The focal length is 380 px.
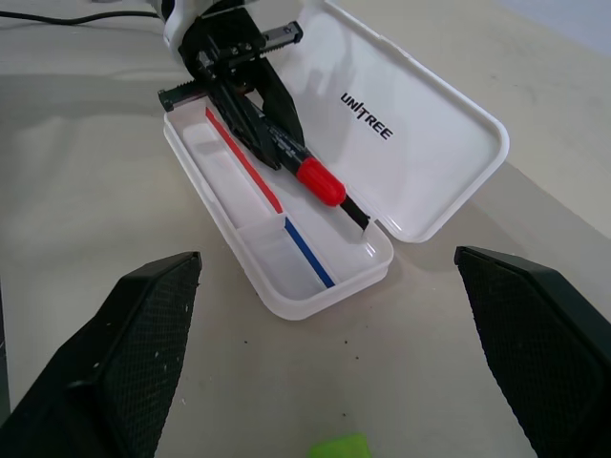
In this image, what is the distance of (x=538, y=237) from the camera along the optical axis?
281 millimetres

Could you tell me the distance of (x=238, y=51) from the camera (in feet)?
0.779

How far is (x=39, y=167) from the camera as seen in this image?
25.2cm

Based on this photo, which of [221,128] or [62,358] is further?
[221,128]

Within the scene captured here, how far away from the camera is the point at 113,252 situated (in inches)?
8.62

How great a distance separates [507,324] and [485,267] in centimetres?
1.5

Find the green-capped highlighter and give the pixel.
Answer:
(334, 447)

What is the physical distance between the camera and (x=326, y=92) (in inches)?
10.92

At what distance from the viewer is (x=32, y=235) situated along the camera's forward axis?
21.8cm

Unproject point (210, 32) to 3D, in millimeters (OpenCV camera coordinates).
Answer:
(-56, -121, 231)

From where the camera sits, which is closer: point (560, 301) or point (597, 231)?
point (560, 301)

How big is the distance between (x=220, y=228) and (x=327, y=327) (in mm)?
91

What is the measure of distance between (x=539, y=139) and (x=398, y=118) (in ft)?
0.731

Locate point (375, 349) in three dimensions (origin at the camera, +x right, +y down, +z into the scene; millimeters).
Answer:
(40, 65, 202)

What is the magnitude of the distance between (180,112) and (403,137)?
167mm

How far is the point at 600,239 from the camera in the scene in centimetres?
28.9

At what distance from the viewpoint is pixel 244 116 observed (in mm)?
246

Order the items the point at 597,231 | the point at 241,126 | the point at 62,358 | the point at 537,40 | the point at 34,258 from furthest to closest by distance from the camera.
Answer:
the point at 537,40
the point at 597,231
the point at 241,126
the point at 34,258
the point at 62,358
